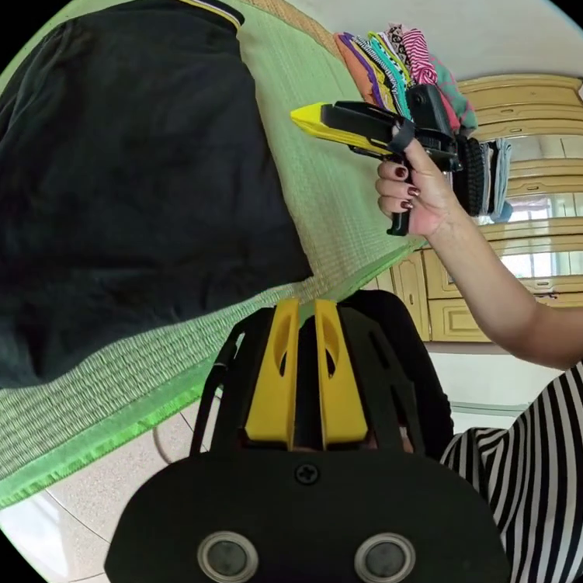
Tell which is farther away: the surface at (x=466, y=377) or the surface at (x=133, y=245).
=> the surface at (x=466, y=377)
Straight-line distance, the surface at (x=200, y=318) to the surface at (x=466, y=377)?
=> 1.581 m
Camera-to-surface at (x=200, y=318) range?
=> 0.163 m
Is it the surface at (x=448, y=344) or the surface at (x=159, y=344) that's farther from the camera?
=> the surface at (x=448, y=344)
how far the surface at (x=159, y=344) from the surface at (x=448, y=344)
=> 1.524 m
